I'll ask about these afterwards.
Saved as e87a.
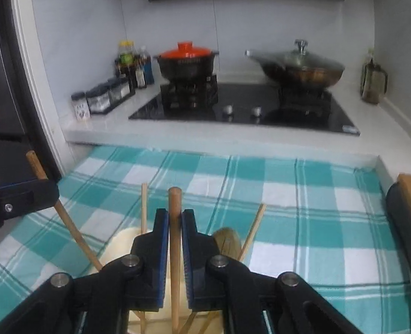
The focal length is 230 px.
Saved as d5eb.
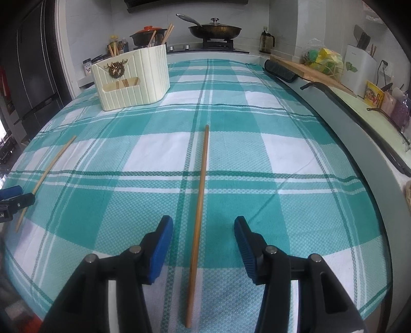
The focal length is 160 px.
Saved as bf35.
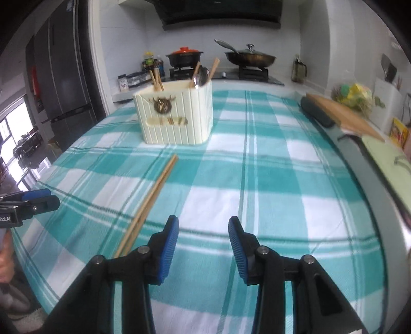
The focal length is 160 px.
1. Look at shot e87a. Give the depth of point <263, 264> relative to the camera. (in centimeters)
It's roughly 35.1 cm from the lens.
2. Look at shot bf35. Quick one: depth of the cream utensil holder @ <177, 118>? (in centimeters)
About 29.3 cm from the camera.
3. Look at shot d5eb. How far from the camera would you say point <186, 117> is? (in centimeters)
Estimated at 24.3 cm.
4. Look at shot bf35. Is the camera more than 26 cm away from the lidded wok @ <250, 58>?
yes
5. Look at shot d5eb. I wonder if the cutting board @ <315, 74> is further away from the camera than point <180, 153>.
yes
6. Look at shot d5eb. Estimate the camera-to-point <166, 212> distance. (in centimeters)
Depth: 13.7 cm.
